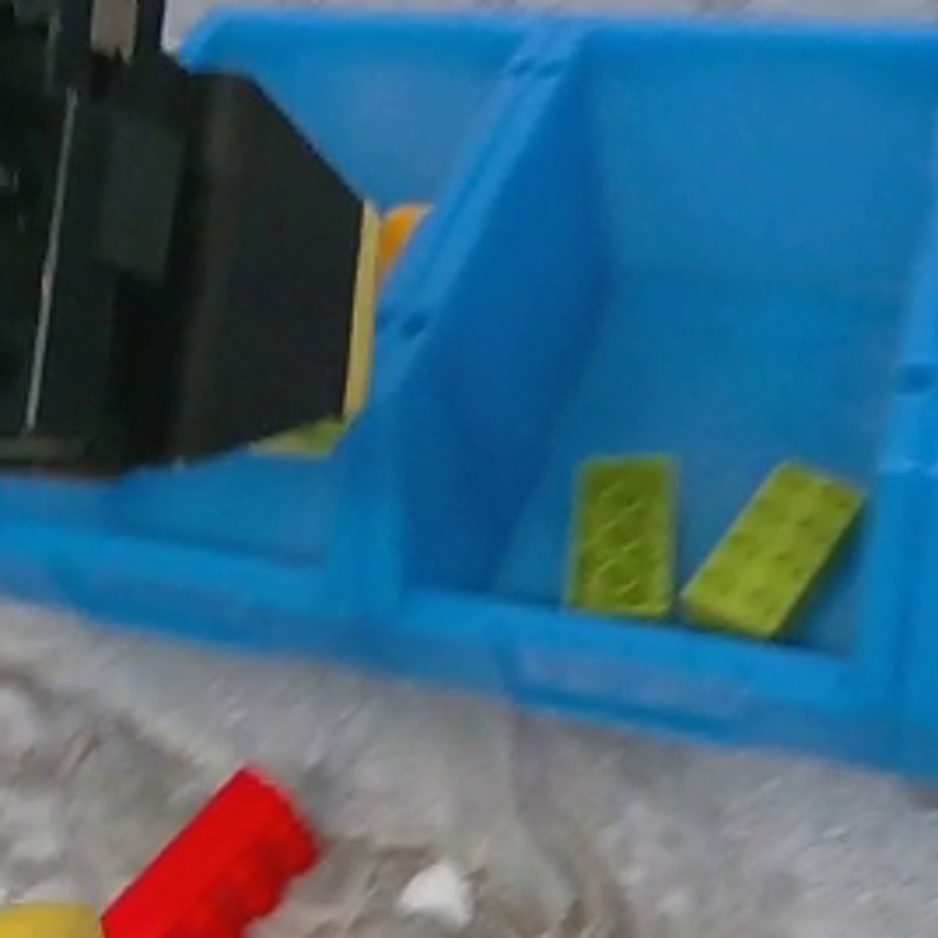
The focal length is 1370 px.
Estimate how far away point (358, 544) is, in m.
0.392
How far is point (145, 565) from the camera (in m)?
0.425
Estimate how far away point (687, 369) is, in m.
0.522
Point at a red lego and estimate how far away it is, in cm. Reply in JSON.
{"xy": [176, 925], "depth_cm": 36.9}
